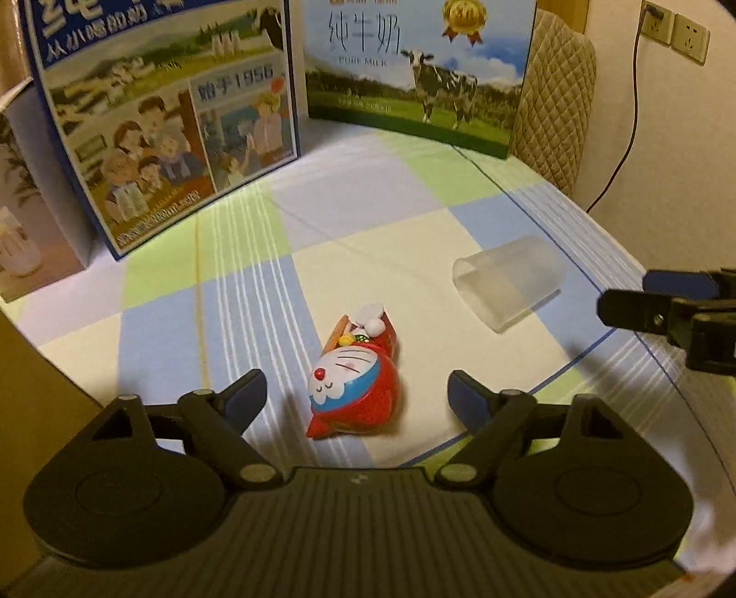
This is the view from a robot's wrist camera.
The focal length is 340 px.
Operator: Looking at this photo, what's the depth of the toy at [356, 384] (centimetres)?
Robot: Maybe 14.7 cm.
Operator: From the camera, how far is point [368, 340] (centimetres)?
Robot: Roughly 17.2 cm from the viewpoint.
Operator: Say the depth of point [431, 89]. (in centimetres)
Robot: 33.9 cm or so.
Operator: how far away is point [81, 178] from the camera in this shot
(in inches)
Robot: Close to 7.5 in.
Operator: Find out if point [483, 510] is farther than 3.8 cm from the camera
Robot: yes
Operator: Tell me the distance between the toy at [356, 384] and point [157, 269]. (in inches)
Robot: It comes to 8.1 in.
